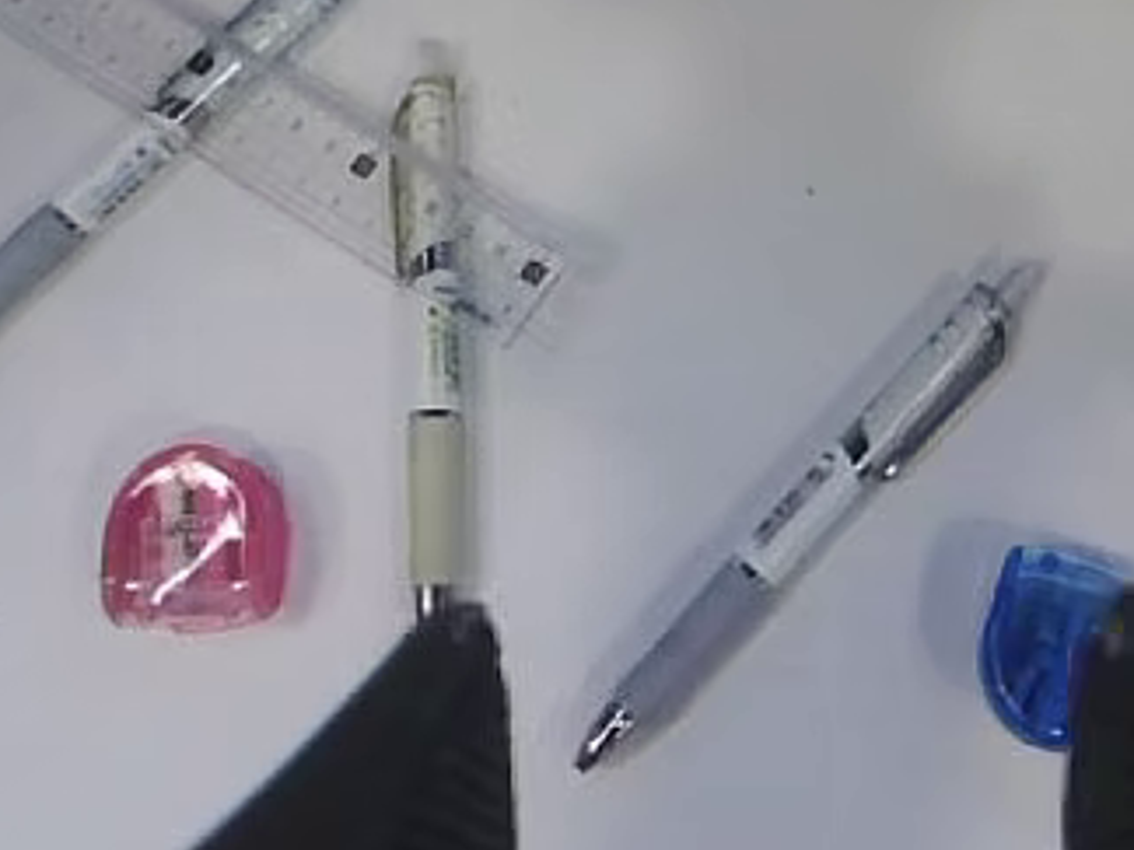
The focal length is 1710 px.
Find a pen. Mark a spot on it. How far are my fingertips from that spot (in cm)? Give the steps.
Where the fingertips would meet: at (776, 646), depth ~ 12.1 cm
Pen: at (964, 351), depth ~ 38.8 cm
Ahead = object depth - fingertip depth = 38.8 - 12.1 = 26.7 cm
Right of the fingertips ~ 4.0 cm
Down from the fingertips ~ -1.1 cm
Distance = sqrt(ahead**2 + right**2 + down**2) = sqrt(26.7**2 + 4.0**2 + (-1.1)**2) = 27.0 cm
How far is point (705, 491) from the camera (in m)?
0.392
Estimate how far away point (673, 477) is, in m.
0.393
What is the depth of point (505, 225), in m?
0.411
